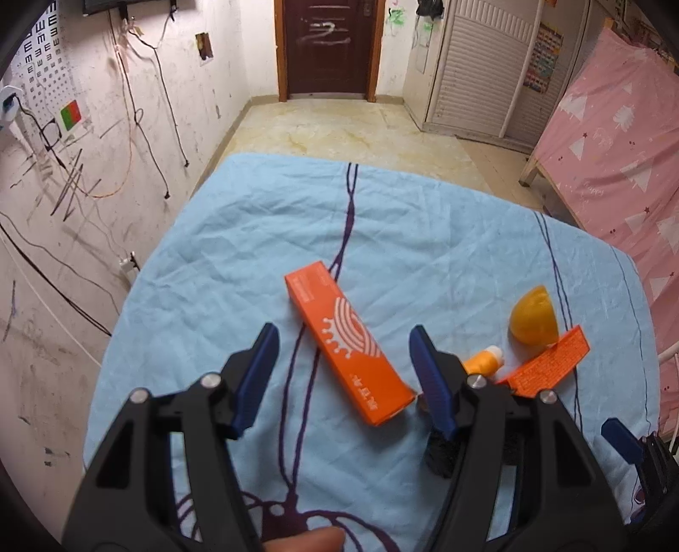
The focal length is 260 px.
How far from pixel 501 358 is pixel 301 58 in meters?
2.538

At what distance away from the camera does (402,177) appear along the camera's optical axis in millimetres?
234

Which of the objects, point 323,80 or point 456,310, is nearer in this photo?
point 456,310

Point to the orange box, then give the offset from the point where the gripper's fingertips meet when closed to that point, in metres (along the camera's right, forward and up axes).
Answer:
(350, 340), offset (0.004, -0.005, 0.000)

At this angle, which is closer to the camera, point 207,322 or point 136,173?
point 207,322

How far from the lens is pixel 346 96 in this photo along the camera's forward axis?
2.094 meters

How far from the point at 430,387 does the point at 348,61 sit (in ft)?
8.351

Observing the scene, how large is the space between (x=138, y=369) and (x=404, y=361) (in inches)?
6.69

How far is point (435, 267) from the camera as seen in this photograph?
0.591ft

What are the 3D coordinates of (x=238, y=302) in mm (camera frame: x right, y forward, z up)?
(-67, 156, -21)

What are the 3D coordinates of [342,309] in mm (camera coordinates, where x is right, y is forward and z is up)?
(-1, 135, -21)

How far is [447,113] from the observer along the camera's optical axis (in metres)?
1.673

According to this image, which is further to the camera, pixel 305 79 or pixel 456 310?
pixel 305 79

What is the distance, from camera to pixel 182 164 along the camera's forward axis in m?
1.040

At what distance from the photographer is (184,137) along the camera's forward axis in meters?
1.015

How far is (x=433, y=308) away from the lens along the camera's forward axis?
16.2cm

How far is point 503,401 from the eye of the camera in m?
0.063

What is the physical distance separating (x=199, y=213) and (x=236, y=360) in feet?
0.513
